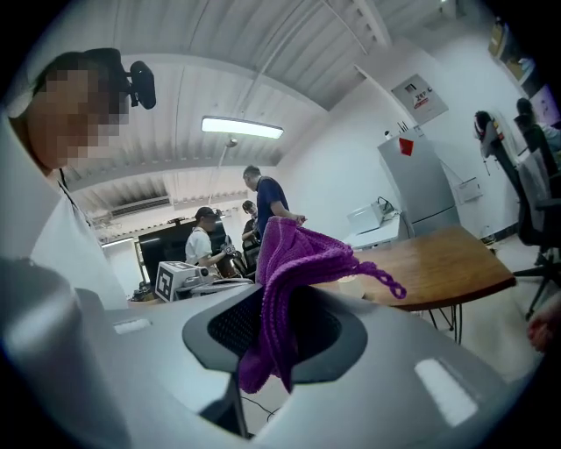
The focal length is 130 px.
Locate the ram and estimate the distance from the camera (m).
This photo doesn't show any ram.
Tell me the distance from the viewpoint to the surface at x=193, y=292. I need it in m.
0.180 m.
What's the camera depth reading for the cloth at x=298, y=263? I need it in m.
0.078 m.
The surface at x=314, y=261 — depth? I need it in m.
0.077 m.
